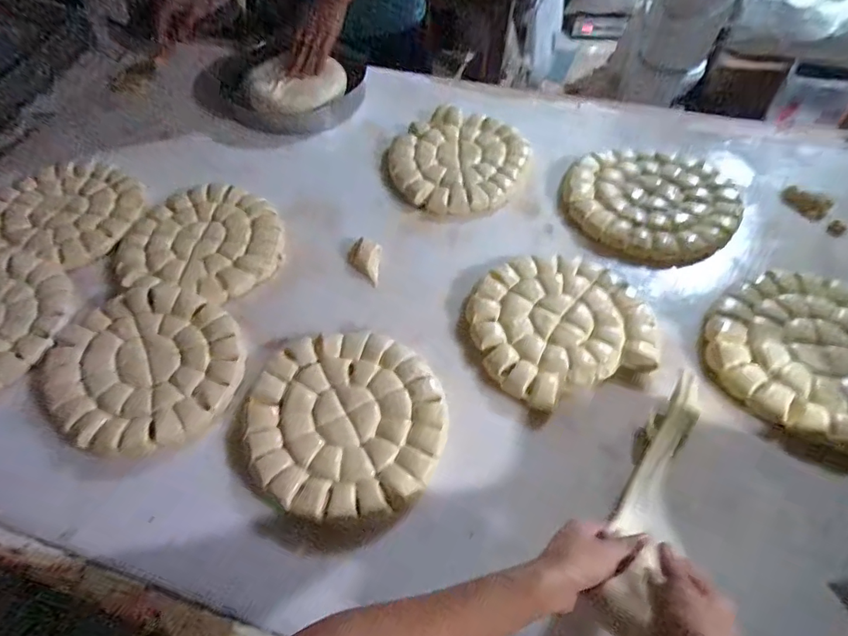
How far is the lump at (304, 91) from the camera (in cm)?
101.9
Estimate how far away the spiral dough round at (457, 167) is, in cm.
91.3
